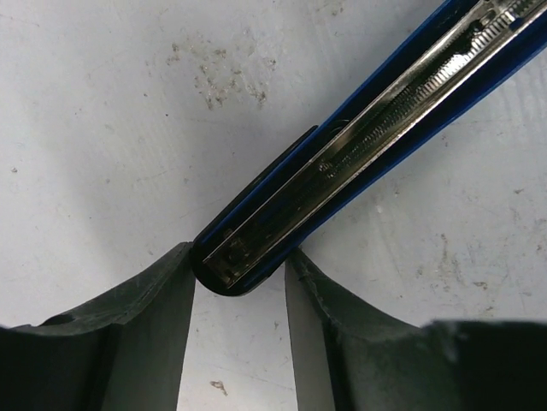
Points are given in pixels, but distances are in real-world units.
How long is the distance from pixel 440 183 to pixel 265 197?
6.3 centimetres

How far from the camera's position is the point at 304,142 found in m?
0.113

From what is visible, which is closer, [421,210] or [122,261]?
[421,210]

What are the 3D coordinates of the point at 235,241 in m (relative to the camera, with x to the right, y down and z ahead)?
(-0.013, 0.012, 0.125)

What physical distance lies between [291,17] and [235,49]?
0.82 inches

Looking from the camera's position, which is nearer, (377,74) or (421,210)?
(377,74)

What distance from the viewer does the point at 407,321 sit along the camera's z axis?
0.155 metres

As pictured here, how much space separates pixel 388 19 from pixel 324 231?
0.249ft

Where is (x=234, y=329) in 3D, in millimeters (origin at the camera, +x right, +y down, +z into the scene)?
(-18, 58, 173)

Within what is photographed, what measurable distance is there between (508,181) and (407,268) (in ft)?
0.153

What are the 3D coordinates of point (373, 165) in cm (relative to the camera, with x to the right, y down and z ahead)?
(2.9, -1.2, 10.9)

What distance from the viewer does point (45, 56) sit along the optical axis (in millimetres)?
137

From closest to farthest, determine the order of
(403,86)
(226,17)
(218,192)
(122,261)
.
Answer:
(403,86)
(226,17)
(218,192)
(122,261)

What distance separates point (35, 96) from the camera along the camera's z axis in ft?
0.470

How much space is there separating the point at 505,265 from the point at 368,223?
0.052 meters

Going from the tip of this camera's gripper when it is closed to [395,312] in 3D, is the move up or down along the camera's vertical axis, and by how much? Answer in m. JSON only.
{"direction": "down", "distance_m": 0.025}

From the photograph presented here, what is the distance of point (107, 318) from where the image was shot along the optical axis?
0.073 meters

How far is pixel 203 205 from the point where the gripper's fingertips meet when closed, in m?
0.024

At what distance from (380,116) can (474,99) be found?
2.4 cm

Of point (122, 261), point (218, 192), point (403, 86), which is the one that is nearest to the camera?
point (403, 86)

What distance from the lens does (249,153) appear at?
13.9cm

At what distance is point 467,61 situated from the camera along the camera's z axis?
96 millimetres

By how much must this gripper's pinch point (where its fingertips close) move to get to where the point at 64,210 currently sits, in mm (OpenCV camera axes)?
(-82, -17, 14)

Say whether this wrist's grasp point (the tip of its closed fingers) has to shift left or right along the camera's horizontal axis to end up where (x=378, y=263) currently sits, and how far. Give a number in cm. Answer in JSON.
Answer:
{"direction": "right", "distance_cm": 5.5}

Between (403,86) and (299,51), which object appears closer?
(403,86)

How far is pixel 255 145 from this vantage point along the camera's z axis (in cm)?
13.7

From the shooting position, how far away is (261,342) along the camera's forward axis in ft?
0.569
